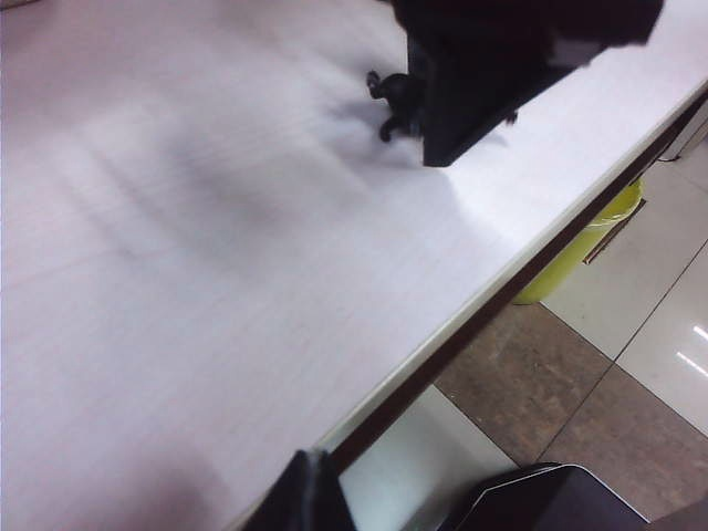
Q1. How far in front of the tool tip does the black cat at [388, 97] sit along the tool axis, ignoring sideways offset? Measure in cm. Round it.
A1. 15 cm

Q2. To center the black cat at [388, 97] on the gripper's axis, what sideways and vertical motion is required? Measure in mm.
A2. right 18 mm, up 40 mm

